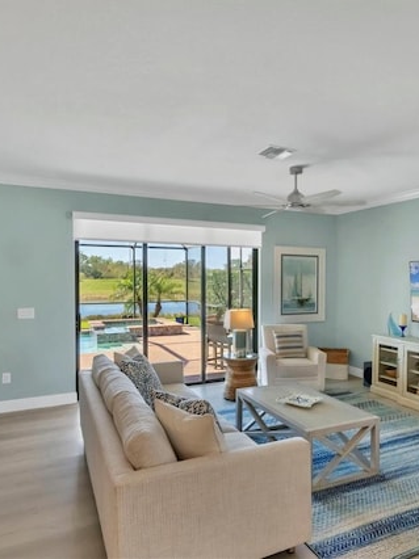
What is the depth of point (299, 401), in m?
3.393
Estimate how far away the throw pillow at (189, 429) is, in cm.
201.6
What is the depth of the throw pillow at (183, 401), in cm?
226.2
